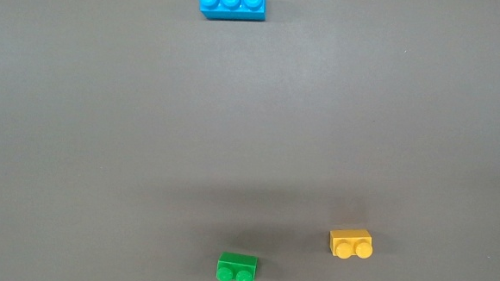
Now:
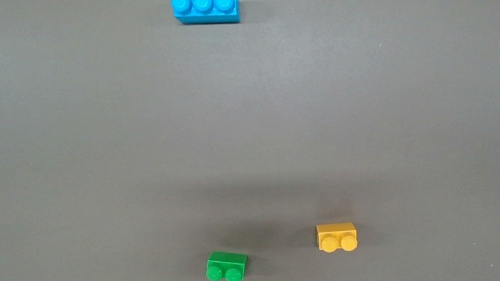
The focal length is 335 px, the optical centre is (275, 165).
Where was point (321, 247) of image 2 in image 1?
[335, 253]
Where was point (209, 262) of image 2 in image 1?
[219, 263]
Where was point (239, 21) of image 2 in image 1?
[264, 19]
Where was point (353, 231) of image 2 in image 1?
[369, 238]
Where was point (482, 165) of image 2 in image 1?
out of view
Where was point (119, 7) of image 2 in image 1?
out of view
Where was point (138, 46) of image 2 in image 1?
[160, 38]
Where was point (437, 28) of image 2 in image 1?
[463, 37]
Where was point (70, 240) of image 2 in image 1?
[77, 232]
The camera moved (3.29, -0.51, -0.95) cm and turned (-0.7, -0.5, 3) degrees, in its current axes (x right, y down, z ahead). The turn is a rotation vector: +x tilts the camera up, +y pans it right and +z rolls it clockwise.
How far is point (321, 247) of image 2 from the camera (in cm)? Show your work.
Same point in image 1: (335, 253)
Lens distortion: small
With the camera's turn undone = (335, 253) rotated by (0.7, 0.5, -3) degrees = (342, 245)
Parallax in x = 342 - 321 = 21 px
Pixels from centre = 342 - 275 = 67 px
Depth = (focal length · move right - pixels from centre · move ahead) / parallax = (335 · 3.29 - 67 · (-0.95)) / 21 = (1102.15 - (-63.65)) / 21 = 1165.8 / 21 = 55.5 cm
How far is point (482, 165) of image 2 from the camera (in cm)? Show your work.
Same point in image 1: out of view, so can't triangulate
Estimated depth ≈ 56.0 cm
